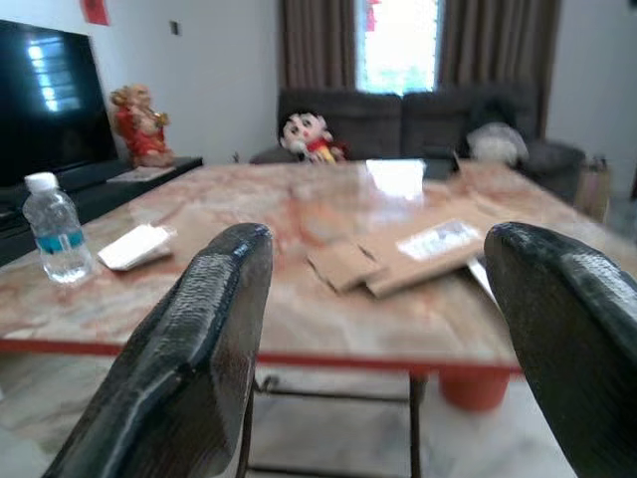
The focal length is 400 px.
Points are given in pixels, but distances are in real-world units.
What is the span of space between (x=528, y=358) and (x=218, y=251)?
0.07 meters

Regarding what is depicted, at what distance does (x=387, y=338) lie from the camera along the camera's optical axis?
368 mm

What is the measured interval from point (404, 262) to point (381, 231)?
96 mm

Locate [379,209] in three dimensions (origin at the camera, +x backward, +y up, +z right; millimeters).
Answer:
(-730, 49, 111)

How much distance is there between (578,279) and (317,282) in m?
0.41

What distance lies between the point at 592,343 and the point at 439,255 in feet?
1.38

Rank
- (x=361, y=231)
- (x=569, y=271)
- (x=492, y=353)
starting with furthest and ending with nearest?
1. (x=361, y=231)
2. (x=492, y=353)
3. (x=569, y=271)

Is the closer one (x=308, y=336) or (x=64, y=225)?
(x=308, y=336)

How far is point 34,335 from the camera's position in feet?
1.32

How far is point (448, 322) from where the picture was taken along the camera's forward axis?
38.6 cm

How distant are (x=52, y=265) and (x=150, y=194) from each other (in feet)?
1.50

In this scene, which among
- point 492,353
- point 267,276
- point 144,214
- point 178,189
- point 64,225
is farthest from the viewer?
point 178,189

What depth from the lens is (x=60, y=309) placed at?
17.55 inches

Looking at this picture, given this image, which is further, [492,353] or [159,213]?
[159,213]

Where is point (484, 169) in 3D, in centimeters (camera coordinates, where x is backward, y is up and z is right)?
(-99.5, 16.6, 41.0)

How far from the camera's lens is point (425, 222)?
56.0 cm

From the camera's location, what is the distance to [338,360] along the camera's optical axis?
347 mm

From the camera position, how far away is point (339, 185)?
90.6cm

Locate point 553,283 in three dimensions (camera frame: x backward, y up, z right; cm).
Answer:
(-7.0, -0.8, 4.1)

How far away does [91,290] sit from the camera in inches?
19.08

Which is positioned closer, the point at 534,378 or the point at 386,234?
the point at 534,378

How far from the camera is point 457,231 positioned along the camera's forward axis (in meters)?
0.52
